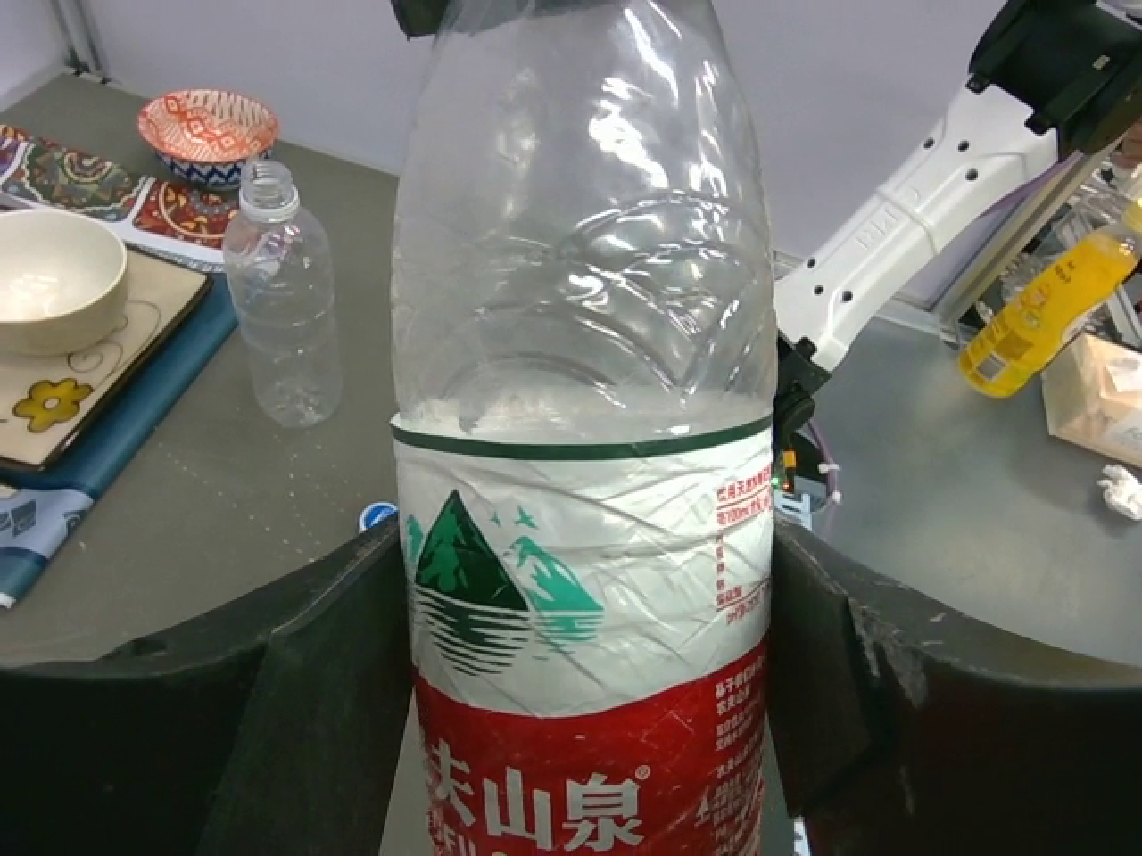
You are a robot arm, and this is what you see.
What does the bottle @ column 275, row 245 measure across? It's about 6.0 cm across.
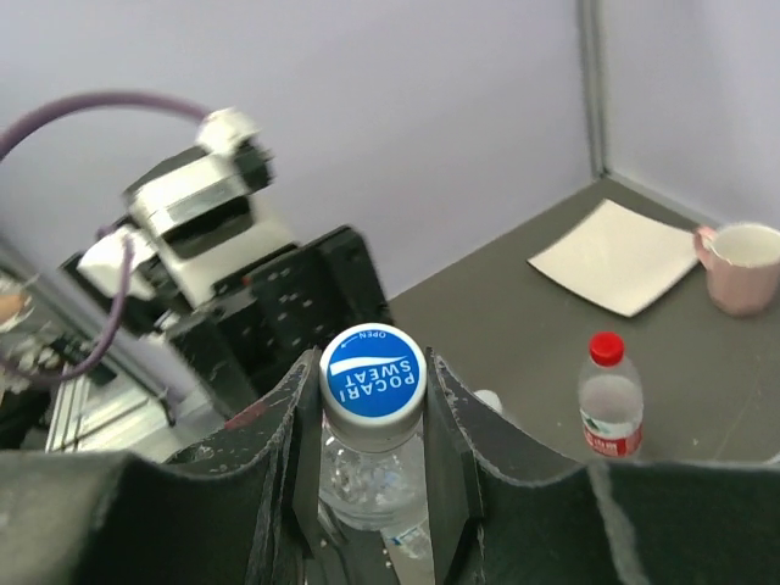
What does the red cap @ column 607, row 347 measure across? It's about 3.0 cm across.
